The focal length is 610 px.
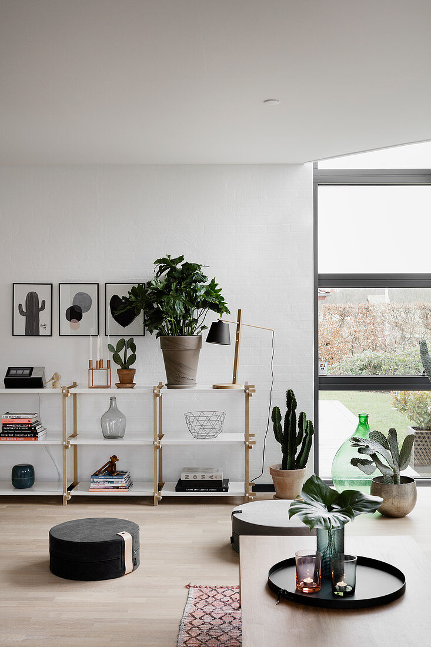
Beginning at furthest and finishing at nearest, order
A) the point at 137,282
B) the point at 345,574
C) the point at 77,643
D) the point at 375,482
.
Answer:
the point at 137,282, the point at 375,482, the point at 77,643, the point at 345,574

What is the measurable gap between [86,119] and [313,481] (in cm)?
271

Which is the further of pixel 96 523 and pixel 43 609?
pixel 96 523

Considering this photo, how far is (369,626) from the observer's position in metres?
1.78

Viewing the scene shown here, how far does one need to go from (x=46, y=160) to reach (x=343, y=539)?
12.4 ft

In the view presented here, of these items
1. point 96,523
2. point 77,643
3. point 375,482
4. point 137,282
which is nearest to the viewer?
point 77,643

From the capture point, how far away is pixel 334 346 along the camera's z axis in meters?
4.95

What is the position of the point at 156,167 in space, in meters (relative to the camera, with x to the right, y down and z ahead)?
(-0.47, -1.25, 4.85)

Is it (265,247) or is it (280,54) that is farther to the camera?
(265,247)

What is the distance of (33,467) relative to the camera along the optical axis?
15.6 feet

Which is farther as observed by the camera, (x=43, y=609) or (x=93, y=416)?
(x=93, y=416)

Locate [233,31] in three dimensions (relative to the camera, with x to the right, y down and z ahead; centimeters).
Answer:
(8, -125, 260)

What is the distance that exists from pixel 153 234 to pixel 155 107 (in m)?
1.41

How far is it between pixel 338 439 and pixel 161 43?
3373 millimetres

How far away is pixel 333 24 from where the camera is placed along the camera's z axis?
8.32 ft

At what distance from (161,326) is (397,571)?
8.75ft

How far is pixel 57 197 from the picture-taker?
4.86 metres

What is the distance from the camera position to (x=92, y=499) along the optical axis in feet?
15.2

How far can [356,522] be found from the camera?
404 centimetres

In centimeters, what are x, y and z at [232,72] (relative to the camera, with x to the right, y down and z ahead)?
(9, -125, 302)

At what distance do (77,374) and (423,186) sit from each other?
10.5ft

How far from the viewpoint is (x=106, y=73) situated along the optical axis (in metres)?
3.04

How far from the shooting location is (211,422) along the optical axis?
15.4 feet
